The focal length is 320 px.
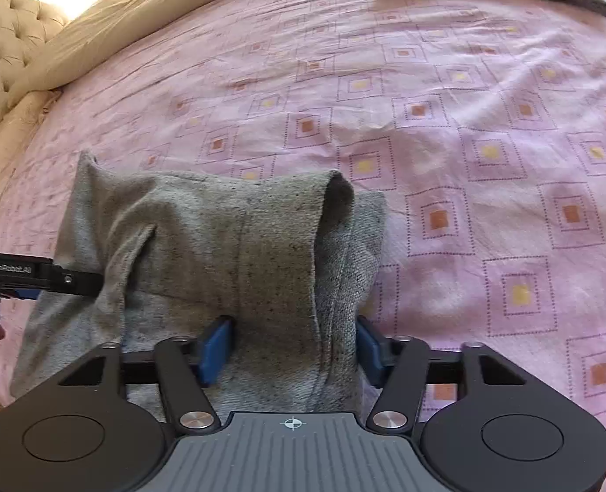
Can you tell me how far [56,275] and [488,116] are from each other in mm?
298

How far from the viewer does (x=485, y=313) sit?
0.419ft

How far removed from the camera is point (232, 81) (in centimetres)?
29.9

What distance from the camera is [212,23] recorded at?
434 mm

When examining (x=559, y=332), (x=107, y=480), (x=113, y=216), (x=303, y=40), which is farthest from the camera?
(x=303, y=40)

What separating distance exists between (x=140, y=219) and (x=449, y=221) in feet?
0.54

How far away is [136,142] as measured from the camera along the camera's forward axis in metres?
0.32

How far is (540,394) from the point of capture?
0.06 metres

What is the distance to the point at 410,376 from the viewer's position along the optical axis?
72mm

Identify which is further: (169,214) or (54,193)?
(54,193)

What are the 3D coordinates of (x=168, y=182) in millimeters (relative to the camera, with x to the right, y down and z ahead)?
(-77, -36, 173)

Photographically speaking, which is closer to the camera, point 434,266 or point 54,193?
point 434,266

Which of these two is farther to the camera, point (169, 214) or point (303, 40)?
point (303, 40)

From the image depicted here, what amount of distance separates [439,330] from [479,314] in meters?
0.02

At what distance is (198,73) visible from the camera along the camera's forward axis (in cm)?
34.2

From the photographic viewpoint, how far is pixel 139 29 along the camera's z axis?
0.59 meters

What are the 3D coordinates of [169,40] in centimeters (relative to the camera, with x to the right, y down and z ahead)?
(-24.9, -39.0, 48.6)

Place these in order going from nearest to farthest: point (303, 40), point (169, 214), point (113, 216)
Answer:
point (169, 214)
point (113, 216)
point (303, 40)

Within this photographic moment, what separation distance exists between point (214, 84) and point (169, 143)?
0.286 feet

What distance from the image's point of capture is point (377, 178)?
18.3 cm

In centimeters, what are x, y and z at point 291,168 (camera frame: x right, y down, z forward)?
(-0.8, -5.1, 21.0)

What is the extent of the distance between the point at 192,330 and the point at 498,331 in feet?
0.45

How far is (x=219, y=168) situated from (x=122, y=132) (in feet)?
0.71
